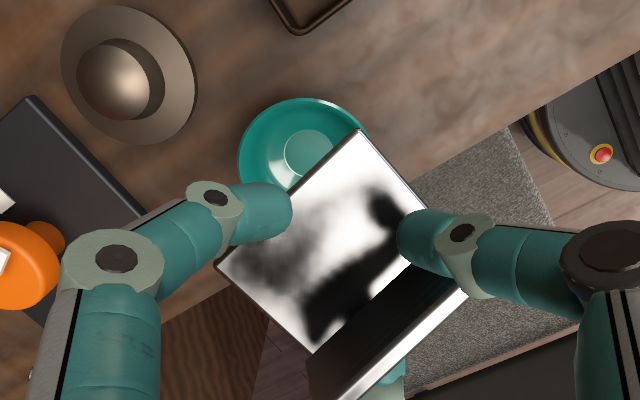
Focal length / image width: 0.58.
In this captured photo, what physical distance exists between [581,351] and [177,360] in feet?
3.266

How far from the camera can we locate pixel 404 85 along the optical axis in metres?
0.313

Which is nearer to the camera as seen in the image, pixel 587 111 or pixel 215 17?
pixel 215 17

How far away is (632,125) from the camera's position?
738 millimetres

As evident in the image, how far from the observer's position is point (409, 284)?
12.4 cm

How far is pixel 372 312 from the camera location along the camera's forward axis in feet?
0.416

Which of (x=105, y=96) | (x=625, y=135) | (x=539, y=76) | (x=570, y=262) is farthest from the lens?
(x=625, y=135)

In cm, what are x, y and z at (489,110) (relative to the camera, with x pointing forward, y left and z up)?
(31.9, -14.3, 7.5)

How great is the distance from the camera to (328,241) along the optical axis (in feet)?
0.449

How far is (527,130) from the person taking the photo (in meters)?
0.963

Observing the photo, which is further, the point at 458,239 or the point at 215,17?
the point at 215,17

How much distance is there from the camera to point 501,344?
30.19 inches

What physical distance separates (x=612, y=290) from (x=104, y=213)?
0.391 metres

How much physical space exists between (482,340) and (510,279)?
0.787 metres

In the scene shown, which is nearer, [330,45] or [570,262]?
[570,262]

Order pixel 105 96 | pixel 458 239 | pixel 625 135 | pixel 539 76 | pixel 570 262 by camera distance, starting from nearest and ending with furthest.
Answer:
pixel 570 262, pixel 458 239, pixel 105 96, pixel 539 76, pixel 625 135

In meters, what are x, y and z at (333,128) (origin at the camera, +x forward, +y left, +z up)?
(0.318, -0.011, 0.060)

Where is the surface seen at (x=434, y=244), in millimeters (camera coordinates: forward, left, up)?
(101, -30, -12)

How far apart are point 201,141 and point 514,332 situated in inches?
28.21

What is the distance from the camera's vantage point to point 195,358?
0.956 metres

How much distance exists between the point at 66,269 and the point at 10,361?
0.562 metres

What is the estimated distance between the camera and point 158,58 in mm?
301
